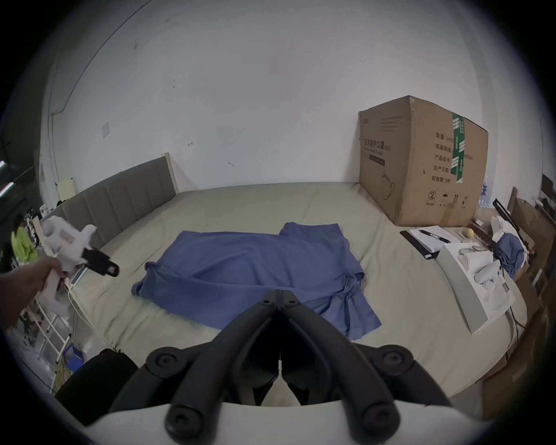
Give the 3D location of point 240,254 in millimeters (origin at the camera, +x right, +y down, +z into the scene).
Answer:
(-112, 96, 485)

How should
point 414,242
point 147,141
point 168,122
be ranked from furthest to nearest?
point 147,141, point 168,122, point 414,242

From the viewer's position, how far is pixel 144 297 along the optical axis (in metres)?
0.333

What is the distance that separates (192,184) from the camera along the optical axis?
1273mm

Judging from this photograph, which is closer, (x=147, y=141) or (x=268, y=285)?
(x=268, y=285)

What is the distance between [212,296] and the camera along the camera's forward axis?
339 mm

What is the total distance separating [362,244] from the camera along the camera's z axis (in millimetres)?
471

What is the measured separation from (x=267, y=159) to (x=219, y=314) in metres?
1.020

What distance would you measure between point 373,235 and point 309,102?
0.899 meters

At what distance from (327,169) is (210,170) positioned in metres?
0.886

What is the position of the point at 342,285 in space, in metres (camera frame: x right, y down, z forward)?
(0.151, 0.146, 0.347)

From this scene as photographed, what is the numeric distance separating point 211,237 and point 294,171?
2.526 ft

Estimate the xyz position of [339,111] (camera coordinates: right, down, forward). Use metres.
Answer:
(0.398, -0.717, 0.864)

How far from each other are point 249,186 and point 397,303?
1065 millimetres

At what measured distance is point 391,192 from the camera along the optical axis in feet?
1.916

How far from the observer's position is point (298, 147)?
102.7cm

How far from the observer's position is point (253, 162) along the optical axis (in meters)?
1.121

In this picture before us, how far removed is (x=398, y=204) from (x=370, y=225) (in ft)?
0.485

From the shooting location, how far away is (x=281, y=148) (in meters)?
1.049

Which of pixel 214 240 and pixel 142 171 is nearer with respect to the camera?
pixel 214 240

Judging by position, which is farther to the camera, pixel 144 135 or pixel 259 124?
pixel 144 135

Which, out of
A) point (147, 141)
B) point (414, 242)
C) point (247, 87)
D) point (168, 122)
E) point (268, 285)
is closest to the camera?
point (268, 285)

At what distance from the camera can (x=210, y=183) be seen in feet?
4.099
